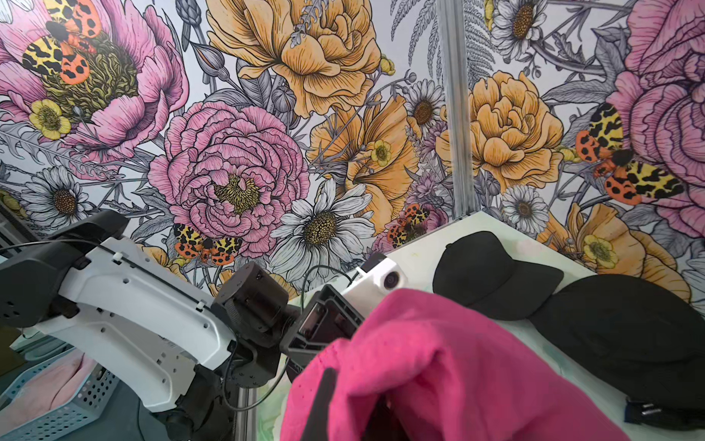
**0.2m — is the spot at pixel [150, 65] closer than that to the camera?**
No.

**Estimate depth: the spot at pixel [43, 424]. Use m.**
From the lens, the spot at pixel [43, 424] is about 0.51m away.

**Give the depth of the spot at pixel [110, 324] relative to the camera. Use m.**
In camera coordinates, the spot at pixel [110, 324] has a depth of 0.30m.

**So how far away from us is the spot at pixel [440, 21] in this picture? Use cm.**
Relative to the camera, the spot at pixel [440, 21] sits at a depth of 58cm.

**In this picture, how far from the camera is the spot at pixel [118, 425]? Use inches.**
In camera coordinates, the spot at pixel [118, 425] has a depth of 20in.

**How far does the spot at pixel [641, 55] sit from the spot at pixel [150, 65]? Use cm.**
Between the spot at pixel [150, 65] and the spot at pixel [641, 55], the distance is 75cm.

